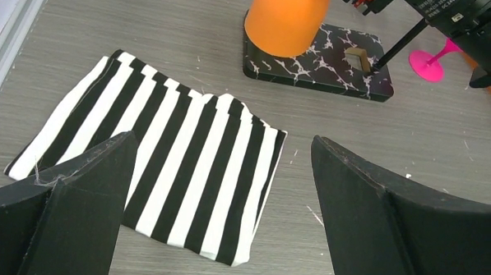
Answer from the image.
Would you say the striped cloth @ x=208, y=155 is left or right of the gripper?

left

remaining fingertip advance to the striped cloth? A rough figure will do.

13 centimeters

